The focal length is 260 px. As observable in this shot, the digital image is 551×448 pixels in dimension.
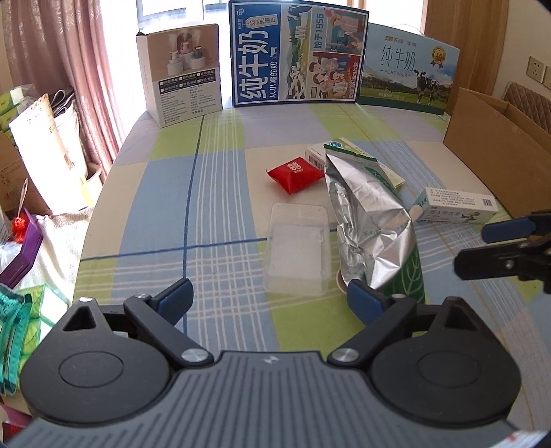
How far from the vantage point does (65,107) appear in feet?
2.71

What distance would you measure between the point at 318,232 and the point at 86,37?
1.45m

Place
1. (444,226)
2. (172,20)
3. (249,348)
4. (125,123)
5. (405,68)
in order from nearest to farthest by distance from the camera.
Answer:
(249,348) < (444,226) < (405,68) < (125,123) < (172,20)

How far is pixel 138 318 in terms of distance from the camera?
7.4 centimetres

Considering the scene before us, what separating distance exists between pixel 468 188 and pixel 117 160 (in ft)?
1.87

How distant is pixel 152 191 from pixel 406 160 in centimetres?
37.9

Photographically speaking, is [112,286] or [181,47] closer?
[112,286]

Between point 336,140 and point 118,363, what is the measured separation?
358 millimetres

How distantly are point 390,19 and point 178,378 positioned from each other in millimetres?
988

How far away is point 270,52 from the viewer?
16.17 inches

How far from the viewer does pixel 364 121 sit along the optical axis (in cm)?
45.7

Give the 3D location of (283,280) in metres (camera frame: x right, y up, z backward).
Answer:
(0.011, -0.054, -0.222)

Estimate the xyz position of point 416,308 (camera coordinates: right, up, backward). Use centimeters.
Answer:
(5.5, -3.4, -8.2)

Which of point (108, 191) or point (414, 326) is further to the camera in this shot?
point (108, 191)

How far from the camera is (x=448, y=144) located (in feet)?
1.34

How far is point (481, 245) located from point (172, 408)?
1.180ft

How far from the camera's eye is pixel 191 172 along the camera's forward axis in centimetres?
32.7

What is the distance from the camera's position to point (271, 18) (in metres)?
0.36

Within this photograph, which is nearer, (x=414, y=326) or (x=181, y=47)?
(x=414, y=326)

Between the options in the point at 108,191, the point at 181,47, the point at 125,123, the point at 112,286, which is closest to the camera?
the point at 112,286

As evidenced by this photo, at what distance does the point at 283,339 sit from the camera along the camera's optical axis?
0.601 ft

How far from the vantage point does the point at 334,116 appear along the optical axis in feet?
1.52

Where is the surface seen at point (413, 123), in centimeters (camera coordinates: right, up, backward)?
(31.1, 20.8, -47.4)
